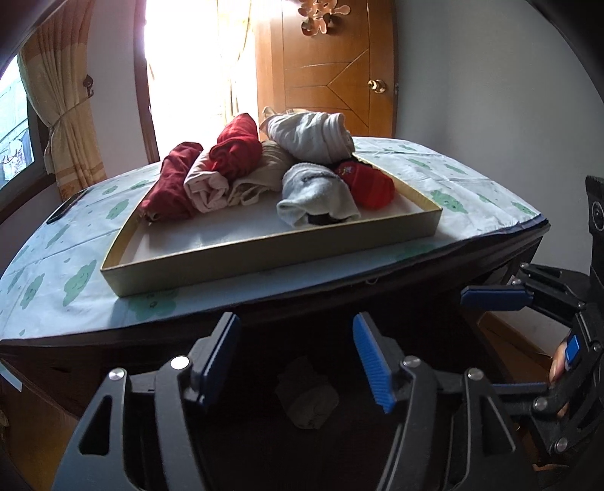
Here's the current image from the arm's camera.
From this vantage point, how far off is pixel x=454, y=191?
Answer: Roughly 0.337 m.
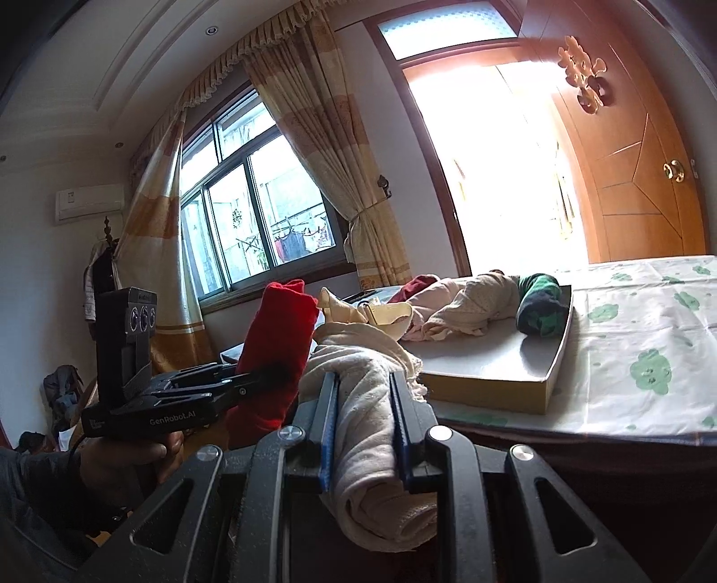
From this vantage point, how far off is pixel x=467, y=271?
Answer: Roughly 1.316 m.
